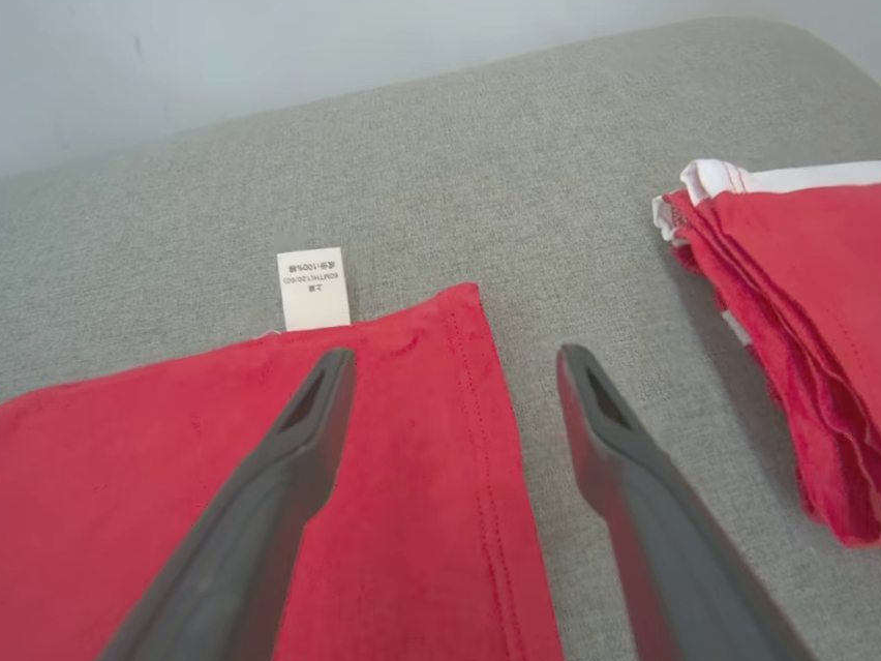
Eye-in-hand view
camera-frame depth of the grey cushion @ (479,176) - 26cm
